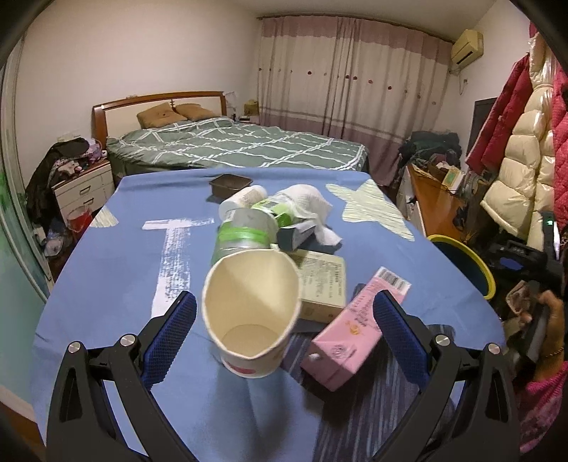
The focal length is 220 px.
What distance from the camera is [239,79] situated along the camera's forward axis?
272.0 centimetres

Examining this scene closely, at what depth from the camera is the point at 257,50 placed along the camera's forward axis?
2.59 metres

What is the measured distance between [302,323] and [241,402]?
0.10 metres

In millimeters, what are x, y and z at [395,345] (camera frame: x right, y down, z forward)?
(51, 50, 78)

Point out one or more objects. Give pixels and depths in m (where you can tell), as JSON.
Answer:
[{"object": "pale flat box", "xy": [325, 288], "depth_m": 0.200}, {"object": "white tub", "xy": [241, 201], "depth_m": 0.300}, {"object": "cream paper cup", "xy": [250, 313]}, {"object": "blue-clothed table", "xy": [117, 270], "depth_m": 0.215}, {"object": "dark tray", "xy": [230, 184], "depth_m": 0.388}, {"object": "pink carton", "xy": [350, 338], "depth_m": 0.137}]

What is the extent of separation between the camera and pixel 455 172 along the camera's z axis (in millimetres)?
1300

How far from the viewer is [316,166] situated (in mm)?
1166

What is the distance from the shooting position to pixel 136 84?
1486 millimetres

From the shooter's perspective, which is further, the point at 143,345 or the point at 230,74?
the point at 230,74

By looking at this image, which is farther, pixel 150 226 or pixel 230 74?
pixel 230 74

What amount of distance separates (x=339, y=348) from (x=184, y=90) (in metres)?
2.94

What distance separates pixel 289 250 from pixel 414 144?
2.37 meters

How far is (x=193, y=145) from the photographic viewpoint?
4.647 ft

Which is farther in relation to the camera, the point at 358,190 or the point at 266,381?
the point at 358,190

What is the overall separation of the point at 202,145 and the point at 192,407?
1.59 metres

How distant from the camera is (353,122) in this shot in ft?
8.64

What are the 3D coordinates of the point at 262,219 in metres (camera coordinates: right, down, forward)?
(-0.018, -0.014, 0.206)

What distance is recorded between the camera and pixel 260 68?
2.74m
